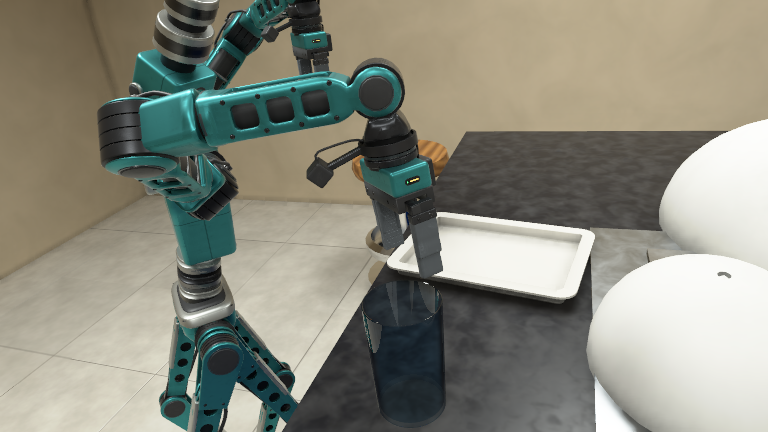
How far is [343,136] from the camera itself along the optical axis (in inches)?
139.65

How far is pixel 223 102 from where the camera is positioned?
57.8 cm

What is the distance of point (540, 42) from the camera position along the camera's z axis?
2.914 meters

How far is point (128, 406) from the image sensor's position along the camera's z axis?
84.41 inches

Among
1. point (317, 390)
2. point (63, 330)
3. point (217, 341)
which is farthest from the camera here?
point (63, 330)

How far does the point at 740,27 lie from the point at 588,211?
2080mm

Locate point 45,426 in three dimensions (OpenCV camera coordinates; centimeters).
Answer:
(-132.9, 82.7, 208.9)

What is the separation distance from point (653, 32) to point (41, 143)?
3.712m

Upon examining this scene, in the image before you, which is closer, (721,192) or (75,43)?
(721,192)

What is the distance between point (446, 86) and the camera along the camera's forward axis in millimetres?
3183

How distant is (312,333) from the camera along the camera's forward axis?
8.064 feet

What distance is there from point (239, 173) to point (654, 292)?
357.1 centimetres

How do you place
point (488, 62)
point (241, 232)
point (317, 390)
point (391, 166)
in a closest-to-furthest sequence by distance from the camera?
point (391, 166)
point (317, 390)
point (488, 62)
point (241, 232)

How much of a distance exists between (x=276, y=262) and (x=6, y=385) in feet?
4.494

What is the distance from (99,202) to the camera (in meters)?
3.911

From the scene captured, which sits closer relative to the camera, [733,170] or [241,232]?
[733,170]

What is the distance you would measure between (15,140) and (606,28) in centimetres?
352.4

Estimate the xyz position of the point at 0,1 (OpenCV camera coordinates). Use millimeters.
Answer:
(-2285, -1278, 3171)

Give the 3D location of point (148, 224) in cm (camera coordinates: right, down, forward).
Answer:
(-168.2, 6.1, 379.9)

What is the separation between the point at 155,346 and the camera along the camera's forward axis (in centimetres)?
248.8

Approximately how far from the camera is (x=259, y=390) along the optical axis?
1281 millimetres

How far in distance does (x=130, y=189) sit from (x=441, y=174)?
3.419 meters
